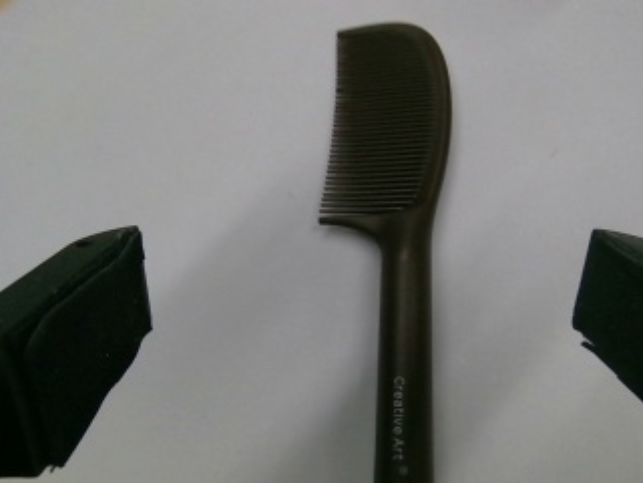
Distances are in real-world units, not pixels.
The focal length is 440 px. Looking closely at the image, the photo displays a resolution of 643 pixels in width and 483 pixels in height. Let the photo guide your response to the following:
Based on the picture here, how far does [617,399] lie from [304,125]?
16.8 centimetres

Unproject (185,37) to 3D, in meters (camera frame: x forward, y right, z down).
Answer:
(0.244, -0.075, -0.114)

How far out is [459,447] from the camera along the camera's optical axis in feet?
0.497

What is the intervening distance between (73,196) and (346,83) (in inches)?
5.76

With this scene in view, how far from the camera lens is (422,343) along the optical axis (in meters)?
0.157

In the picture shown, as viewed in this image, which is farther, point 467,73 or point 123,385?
point 467,73

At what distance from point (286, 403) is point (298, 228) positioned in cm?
7.2

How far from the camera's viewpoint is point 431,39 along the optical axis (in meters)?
0.210

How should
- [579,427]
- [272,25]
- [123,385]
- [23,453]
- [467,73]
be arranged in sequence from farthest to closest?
[272,25]
[467,73]
[123,385]
[579,427]
[23,453]

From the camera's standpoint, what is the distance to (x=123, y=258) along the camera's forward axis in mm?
84

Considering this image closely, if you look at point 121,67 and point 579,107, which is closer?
point 579,107

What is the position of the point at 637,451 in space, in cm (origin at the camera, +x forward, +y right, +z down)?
(14.2, 10.6, 7.0)

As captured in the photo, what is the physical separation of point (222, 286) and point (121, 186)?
3.05 inches

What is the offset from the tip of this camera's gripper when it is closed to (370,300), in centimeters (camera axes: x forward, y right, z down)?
(6.3, 0.7, 2.2)

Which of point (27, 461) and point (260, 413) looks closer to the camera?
point (27, 461)

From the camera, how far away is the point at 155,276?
0.195 m

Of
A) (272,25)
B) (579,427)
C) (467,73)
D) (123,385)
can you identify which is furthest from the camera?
(272,25)

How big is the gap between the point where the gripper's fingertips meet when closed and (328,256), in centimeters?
7.4

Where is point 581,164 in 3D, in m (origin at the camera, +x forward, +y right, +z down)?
(0.179, 0.109, -0.032)

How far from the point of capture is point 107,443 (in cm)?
17.3

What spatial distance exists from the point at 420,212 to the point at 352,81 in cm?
8.2

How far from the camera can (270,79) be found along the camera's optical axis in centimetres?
22.3

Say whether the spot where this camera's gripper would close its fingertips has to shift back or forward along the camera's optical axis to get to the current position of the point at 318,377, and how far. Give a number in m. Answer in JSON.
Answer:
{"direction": "forward", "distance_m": 0.057}

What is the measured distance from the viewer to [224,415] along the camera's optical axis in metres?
0.169

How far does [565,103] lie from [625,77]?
0.030 m

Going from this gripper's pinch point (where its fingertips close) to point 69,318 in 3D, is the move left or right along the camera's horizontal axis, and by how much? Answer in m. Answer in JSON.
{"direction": "left", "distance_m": 0.052}

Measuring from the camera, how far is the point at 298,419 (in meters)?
0.164
